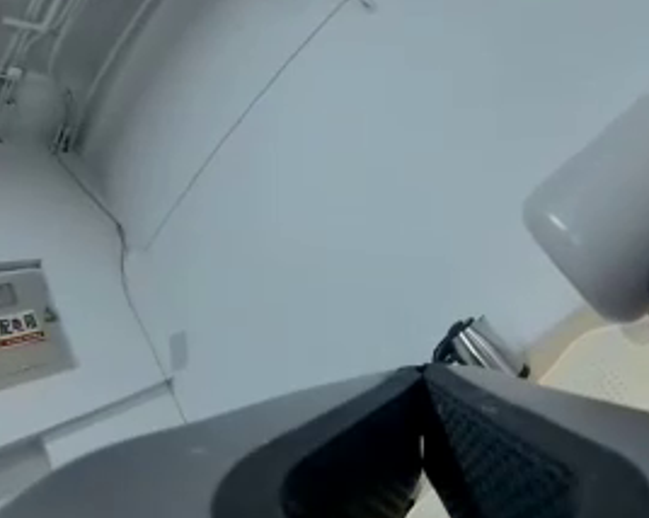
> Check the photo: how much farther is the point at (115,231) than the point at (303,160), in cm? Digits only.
62
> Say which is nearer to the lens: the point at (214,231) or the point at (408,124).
point at (408,124)
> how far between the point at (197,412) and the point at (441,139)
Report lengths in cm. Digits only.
160
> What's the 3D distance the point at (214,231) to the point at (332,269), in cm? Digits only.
57
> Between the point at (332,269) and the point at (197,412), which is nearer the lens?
point at (332,269)
